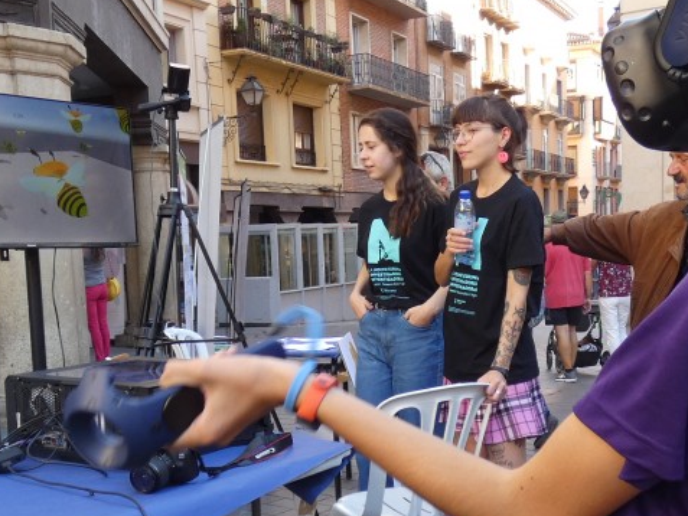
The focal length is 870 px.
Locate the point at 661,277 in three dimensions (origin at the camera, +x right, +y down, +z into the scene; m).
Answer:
(0.94, 0.06, 2.58)

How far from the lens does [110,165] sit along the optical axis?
408cm

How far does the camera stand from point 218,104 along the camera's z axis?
69.0 ft

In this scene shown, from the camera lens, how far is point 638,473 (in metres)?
0.79

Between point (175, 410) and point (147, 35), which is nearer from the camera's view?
point (175, 410)

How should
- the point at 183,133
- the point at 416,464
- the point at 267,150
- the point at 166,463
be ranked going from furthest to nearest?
the point at 267,150 > the point at 183,133 > the point at 166,463 > the point at 416,464

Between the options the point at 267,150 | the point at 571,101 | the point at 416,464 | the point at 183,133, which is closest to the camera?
the point at 416,464

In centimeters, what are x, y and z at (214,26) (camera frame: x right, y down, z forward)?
(-300, -528, 2101)

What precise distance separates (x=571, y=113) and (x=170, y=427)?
51.8 metres

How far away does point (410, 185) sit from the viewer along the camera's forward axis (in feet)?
13.5

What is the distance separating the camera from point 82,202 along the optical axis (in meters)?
3.92

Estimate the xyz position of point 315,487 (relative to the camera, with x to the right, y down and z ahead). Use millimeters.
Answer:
(-96, 776, 2863)

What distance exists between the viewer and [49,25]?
20.4 ft

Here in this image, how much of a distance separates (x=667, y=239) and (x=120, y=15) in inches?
303

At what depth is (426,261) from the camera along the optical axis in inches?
160

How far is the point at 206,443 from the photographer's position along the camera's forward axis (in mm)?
983

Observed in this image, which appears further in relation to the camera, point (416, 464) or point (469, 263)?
point (469, 263)

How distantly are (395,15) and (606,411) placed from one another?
97.6 feet

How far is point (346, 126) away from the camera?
26.3 m

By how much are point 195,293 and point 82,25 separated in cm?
244

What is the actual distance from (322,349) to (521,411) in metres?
2.48

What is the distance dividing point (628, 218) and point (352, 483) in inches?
137

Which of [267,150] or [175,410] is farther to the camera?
[267,150]
